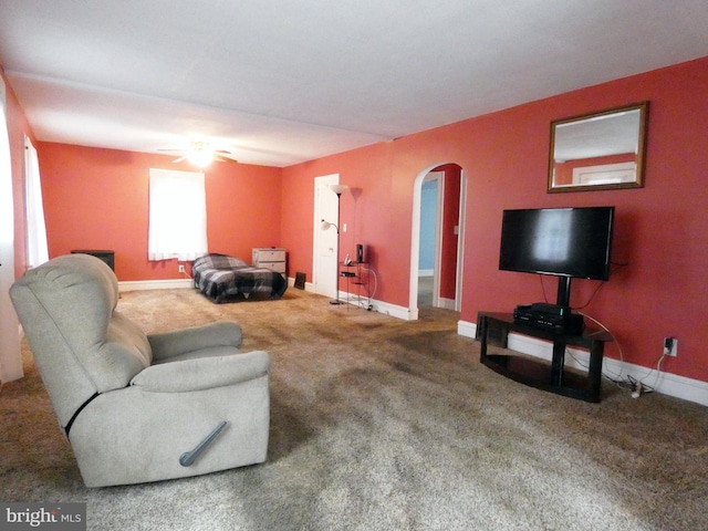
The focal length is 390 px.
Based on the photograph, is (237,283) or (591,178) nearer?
(591,178)

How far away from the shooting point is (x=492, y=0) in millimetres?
2105

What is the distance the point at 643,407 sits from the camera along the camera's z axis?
266cm

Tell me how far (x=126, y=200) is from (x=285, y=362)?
4937 mm

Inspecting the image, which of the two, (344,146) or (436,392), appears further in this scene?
(344,146)

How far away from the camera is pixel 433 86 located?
11.0 ft

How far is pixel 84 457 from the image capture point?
63.2 inches

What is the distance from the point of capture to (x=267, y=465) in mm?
1892

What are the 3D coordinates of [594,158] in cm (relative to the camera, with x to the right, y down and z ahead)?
(199, -88, 325)

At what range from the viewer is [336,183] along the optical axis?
21.0ft

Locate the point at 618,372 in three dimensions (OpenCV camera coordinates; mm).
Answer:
(2124, 856, 3156)

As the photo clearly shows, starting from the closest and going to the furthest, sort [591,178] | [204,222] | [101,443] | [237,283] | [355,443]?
[101,443]
[355,443]
[591,178]
[237,283]
[204,222]

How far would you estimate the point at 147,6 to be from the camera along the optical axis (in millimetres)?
2244

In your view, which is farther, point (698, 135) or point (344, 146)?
point (344, 146)

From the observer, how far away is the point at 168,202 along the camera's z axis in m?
6.87

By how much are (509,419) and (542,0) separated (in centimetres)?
238

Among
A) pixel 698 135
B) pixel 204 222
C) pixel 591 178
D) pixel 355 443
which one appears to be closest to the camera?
pixel 355 443

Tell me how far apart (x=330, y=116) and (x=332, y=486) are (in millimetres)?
3691

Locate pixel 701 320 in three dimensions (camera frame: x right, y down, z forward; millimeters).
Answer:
(2418, 381, 2736)

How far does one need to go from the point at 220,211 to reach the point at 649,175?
653cm

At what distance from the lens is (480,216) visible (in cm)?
418

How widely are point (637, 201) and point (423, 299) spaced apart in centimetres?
404

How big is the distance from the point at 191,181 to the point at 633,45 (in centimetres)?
653
